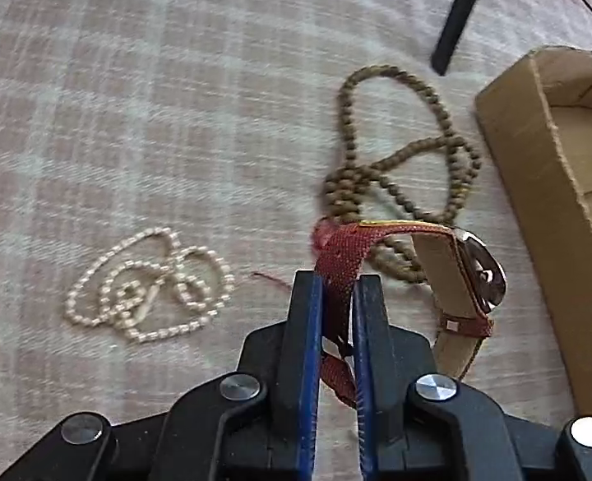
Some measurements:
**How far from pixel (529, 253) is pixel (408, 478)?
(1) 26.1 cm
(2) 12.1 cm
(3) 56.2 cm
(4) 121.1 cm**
1

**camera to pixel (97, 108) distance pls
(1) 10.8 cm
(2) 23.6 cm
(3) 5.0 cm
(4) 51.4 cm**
2

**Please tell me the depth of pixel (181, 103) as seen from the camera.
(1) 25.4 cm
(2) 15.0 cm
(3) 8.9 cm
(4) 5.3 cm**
1

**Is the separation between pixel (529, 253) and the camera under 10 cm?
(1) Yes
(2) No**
2

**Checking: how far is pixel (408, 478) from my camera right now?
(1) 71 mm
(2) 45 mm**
1

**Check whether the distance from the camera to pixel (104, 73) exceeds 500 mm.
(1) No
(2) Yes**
1

